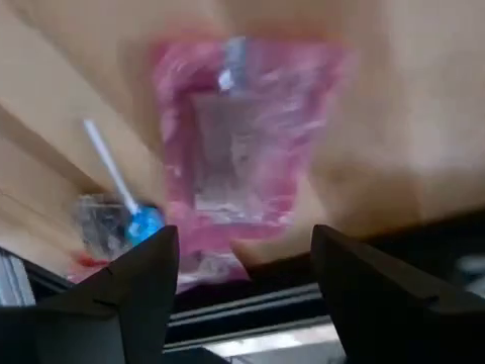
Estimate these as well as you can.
> Is the fingertip distance to the blue-wrapped lollipop at (142, 222) shorter than 10 cm? True or false?
True.
> Is the fingertip distance to the flat pink packet at (237, 152) shorter than 3 cm? True or false?
False.
